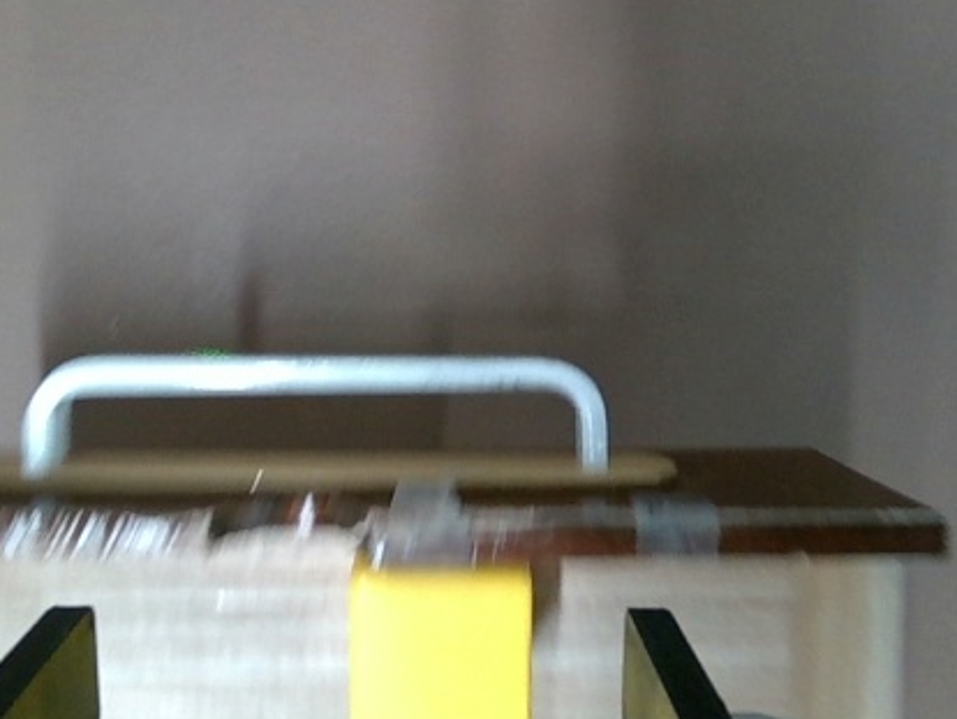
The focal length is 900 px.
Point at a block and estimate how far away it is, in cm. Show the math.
Location: (442, 657)
Edge pixels: (350, 657), (532, 657)
Span in the image = 532 - 350 = 182 px
Actual span ≈ 5.7 cm
Depth = focal length · actual span / span in the image = 900 · 5.7 / 182 = 28.2 cm
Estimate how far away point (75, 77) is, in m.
0.383
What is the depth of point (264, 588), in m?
0.296
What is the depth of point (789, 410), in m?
0.397
